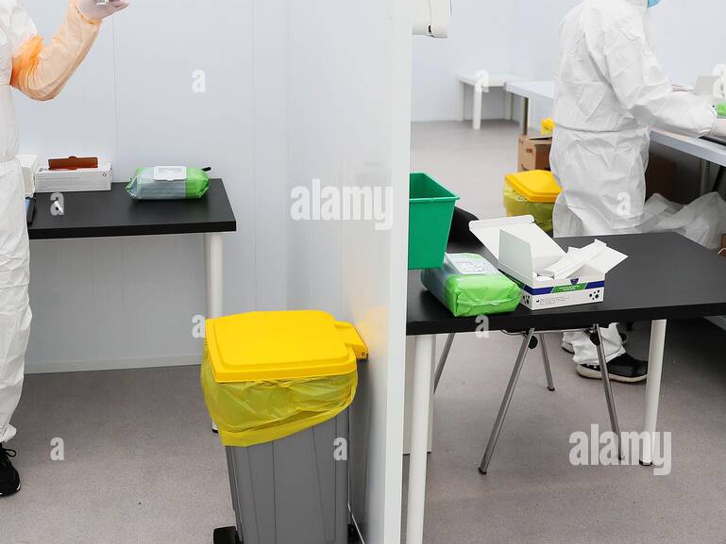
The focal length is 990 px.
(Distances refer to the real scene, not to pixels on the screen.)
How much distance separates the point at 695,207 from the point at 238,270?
1781 mm

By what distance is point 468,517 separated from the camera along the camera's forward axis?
8.87 feet

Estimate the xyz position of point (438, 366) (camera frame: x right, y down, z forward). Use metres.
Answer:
(0.26, 0.32, 3.38)

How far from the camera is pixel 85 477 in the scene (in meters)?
2.86

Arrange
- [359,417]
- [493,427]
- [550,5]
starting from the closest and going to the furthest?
[359,417] → [493,427] → [550,5]

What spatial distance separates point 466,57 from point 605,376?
6.60m

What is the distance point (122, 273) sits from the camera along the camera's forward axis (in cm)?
354

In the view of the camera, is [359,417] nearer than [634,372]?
Yes

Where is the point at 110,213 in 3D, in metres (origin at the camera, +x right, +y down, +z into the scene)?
(-0.79, -0.18, 3.06)

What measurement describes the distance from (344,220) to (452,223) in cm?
35

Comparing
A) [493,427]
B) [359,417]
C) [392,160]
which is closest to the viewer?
[392,160]

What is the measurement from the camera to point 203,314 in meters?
3.65

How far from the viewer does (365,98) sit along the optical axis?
7.24ft

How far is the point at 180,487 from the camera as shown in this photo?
281cm

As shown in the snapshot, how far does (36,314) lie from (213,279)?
2.70 ft

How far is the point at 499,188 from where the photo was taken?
661cm

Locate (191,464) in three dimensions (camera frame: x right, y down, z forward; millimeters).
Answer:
(-511, 572, 2945)

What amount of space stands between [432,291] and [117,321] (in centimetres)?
166

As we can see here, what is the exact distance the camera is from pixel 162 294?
3.59m

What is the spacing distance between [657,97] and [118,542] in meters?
2.22

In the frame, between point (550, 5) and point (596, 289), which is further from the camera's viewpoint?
point (550, 5)

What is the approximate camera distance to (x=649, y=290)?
238 cm
